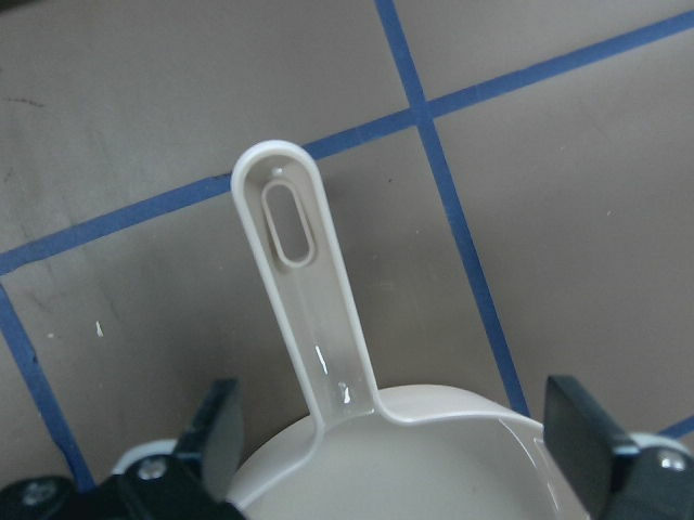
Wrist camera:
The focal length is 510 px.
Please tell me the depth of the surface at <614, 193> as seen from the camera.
I'd say 29.7 cm.
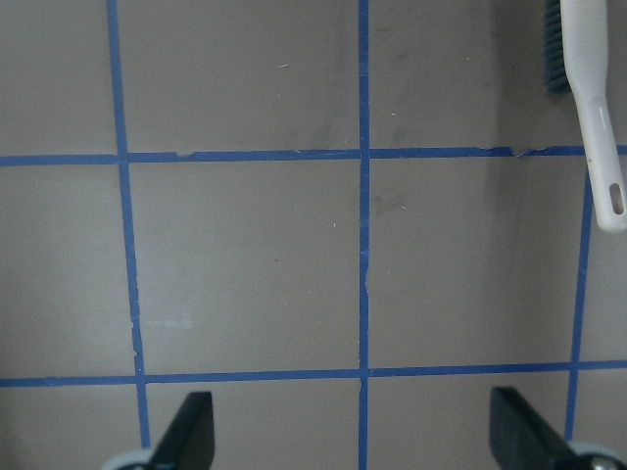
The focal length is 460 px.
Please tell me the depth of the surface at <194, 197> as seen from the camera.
I'd say 46.8 cm.
